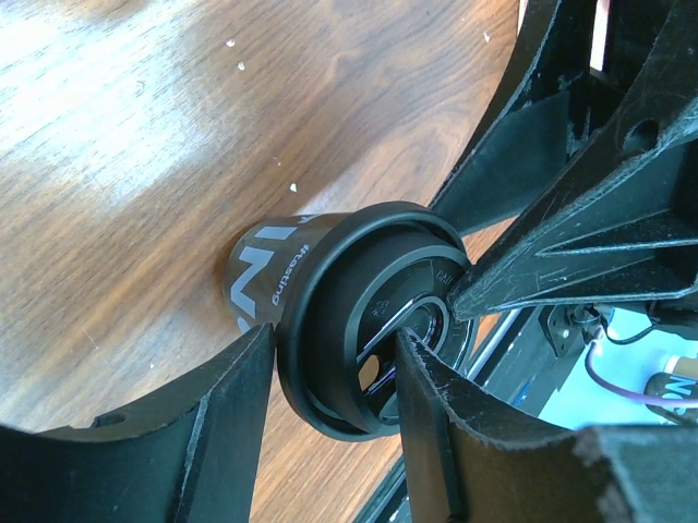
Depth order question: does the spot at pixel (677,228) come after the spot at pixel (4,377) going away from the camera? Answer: Nope
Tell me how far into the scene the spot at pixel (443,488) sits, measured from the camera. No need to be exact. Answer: 7cm.
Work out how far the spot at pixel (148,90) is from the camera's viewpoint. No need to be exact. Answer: Estimated at 18cm.
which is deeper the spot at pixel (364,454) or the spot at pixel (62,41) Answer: The spot at pixel (364,454), I'd say.
